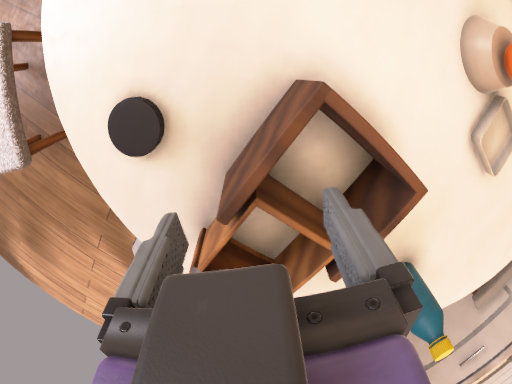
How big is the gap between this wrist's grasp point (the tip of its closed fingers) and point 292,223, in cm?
4.5

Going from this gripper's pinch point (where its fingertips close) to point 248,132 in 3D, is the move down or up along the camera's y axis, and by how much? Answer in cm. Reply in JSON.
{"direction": "up", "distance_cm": 7.5}

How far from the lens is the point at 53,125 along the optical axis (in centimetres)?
89.4

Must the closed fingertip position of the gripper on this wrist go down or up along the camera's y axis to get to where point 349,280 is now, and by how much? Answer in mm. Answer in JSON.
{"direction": "down", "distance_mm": 26}

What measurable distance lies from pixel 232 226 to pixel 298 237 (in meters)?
0.109

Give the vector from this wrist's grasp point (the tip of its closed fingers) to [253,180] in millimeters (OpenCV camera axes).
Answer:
(1, -25, 3)

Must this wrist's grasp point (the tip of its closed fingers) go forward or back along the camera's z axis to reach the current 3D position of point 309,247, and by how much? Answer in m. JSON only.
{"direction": "forward", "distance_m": 0.087}

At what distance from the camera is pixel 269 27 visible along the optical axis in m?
0.184

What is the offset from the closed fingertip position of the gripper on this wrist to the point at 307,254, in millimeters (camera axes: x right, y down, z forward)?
(56, 47, 83)

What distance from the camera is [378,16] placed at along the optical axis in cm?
17.5

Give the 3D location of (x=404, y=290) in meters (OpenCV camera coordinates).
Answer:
(0.053, 0.035, 0.071)

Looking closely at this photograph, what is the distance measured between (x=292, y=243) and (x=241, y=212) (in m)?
0.112

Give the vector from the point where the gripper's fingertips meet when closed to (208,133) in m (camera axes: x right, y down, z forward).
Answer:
(-0.043, -0.074, 0.072)

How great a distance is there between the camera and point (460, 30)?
0.169 m

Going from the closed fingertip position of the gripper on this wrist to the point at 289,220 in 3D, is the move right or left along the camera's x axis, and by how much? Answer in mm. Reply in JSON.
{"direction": "right", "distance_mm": 29}

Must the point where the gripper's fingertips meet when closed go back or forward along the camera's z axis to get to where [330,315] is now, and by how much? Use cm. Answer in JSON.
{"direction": "back", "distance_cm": 9.7}

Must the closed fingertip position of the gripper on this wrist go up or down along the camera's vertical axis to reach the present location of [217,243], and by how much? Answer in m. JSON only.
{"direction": "down", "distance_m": 0.026}

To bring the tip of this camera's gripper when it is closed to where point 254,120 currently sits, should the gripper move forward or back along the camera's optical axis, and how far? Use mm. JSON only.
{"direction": "forward", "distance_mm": 68}

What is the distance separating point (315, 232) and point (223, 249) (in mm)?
113

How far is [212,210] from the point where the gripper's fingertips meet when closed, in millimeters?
120
